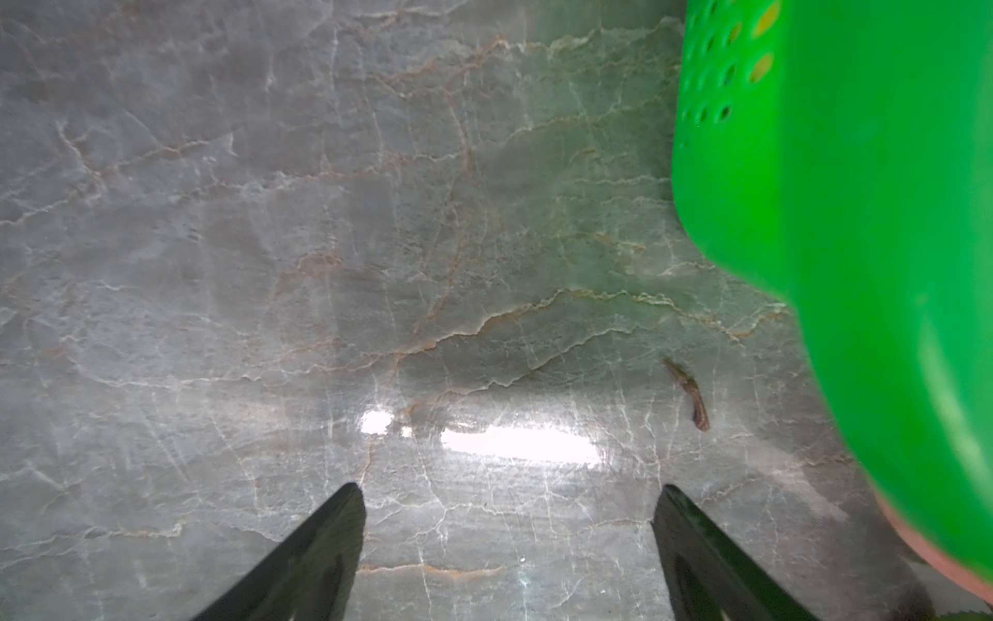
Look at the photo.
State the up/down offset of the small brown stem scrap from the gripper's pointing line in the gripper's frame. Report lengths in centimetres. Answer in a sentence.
The up/down offset of the small brown stem scrap from the tool axis, in the end effector's frame, is 0.5 centimetres up.
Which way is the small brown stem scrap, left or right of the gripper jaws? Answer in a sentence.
The side of the gripper that the small brown stem scrap is on is the right.
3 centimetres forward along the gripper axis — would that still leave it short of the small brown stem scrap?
Yes.
